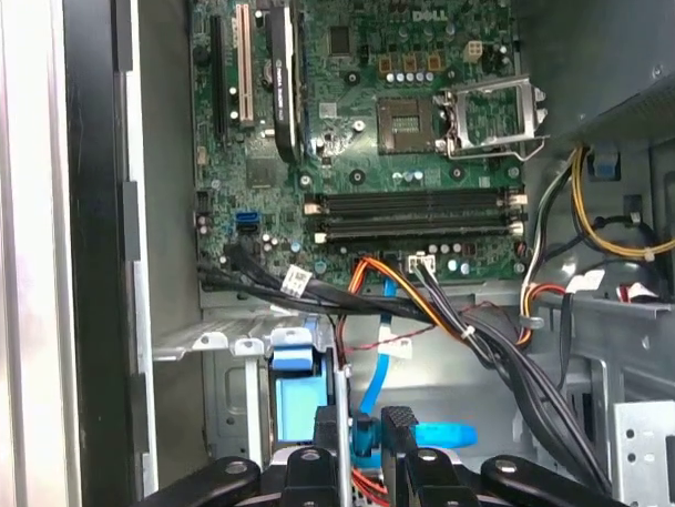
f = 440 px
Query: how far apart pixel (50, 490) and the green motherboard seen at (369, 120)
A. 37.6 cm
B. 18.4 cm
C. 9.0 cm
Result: A
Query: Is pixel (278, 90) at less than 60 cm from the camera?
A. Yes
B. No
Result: A
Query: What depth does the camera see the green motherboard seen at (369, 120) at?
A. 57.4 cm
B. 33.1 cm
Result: B
